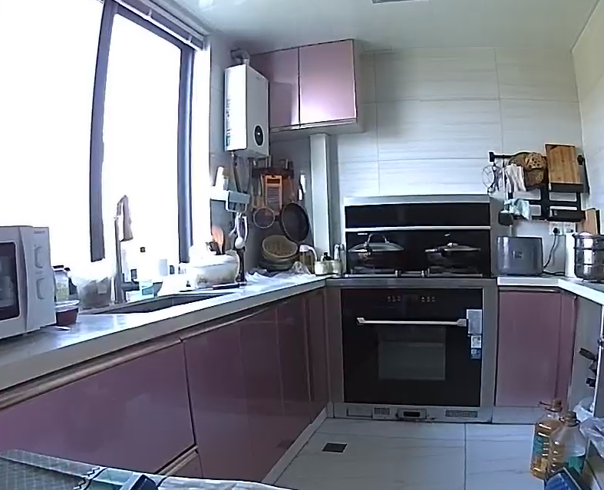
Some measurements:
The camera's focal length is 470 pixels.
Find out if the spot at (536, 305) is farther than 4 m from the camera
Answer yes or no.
No
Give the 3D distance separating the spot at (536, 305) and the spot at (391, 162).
Best guess: 1.29 m.
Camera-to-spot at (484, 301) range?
It's 2.21 m away.
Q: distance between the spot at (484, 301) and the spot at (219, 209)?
Just about 1.46 m.
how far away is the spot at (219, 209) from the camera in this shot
I'd say 2.52 m.
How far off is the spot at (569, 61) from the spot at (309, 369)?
approx 2.52 m
